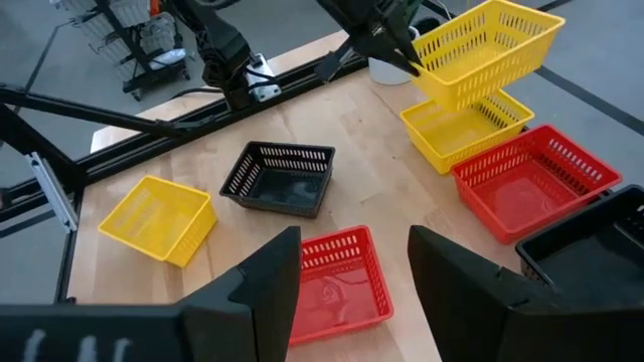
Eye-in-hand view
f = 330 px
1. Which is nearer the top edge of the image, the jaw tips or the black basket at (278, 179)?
The black basket at (278, 179)
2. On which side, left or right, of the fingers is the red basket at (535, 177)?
Right
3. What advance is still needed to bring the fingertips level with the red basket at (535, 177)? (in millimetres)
318 millimetres
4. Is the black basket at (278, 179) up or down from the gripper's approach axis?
Down
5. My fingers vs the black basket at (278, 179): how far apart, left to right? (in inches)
Left: 3.4 inches
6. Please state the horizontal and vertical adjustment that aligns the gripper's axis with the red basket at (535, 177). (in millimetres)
Right: 276 millimetres, then down: 91 millimetres
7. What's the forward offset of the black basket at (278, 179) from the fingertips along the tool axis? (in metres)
0.417 metres
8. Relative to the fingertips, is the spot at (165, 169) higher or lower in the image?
Higher
